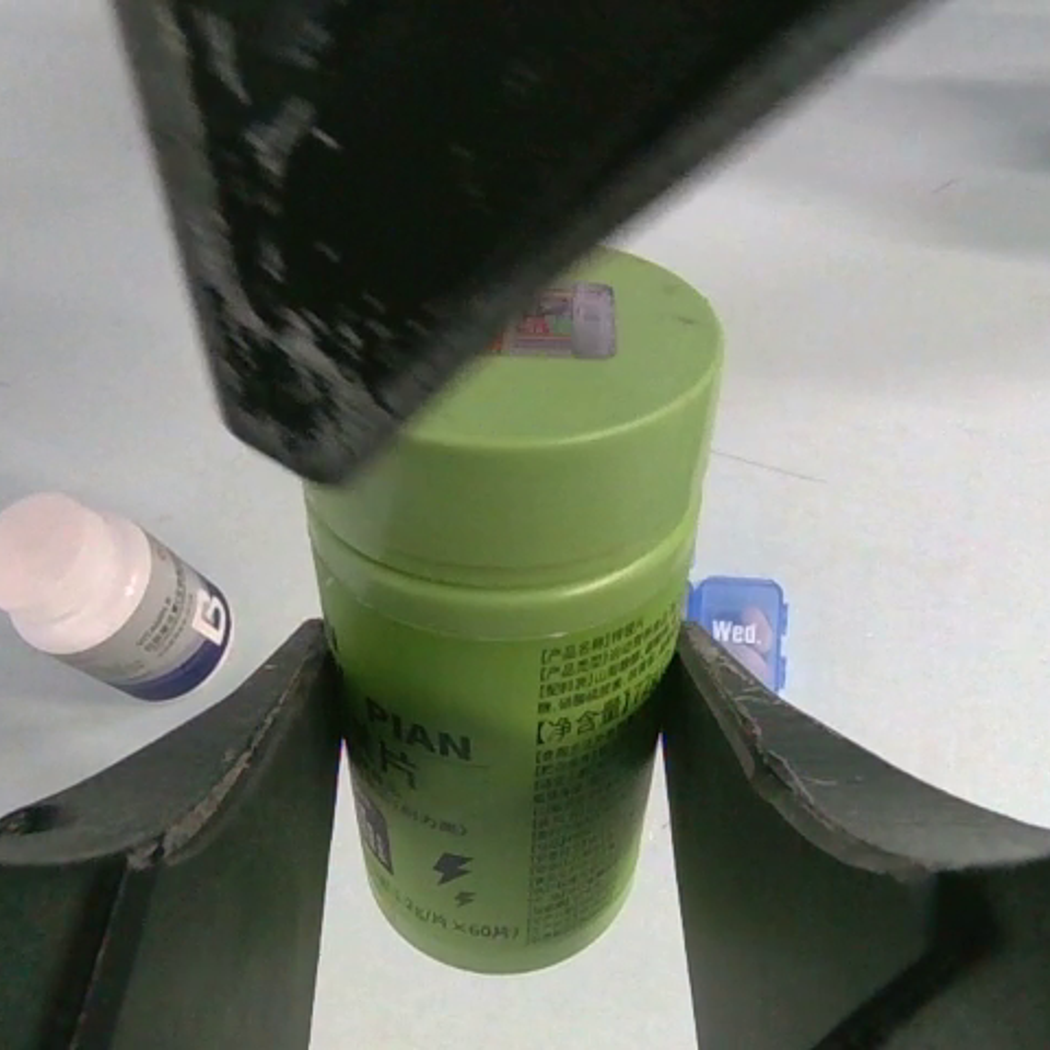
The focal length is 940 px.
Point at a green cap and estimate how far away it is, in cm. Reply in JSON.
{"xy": [534, 482], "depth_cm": 8.8}
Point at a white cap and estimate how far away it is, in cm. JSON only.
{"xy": [44, 558], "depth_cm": 28.3}
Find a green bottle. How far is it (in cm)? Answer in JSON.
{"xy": [502, 545], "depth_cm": 9.2}
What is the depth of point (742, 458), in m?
0.349
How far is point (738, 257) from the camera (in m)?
0.390
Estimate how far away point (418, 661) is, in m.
0.106
